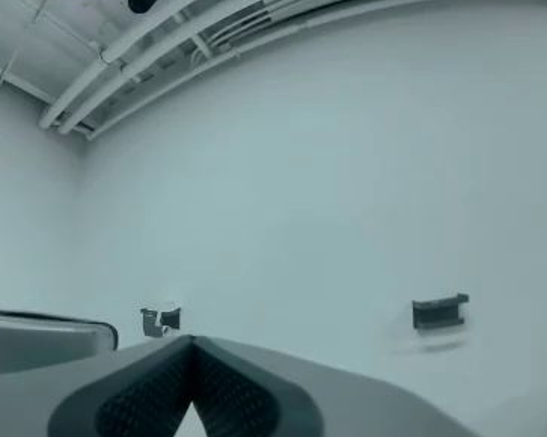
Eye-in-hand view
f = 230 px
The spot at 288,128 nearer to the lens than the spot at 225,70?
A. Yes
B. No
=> A
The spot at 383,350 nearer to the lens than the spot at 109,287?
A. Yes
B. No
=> A
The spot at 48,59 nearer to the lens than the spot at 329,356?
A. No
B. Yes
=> A
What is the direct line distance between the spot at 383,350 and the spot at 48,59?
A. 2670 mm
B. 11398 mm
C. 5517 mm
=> A
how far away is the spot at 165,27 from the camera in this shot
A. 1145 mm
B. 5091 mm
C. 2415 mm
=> A
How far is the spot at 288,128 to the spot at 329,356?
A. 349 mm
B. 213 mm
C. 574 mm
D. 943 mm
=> D
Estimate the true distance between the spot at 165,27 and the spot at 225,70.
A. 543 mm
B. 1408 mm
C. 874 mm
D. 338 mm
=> A
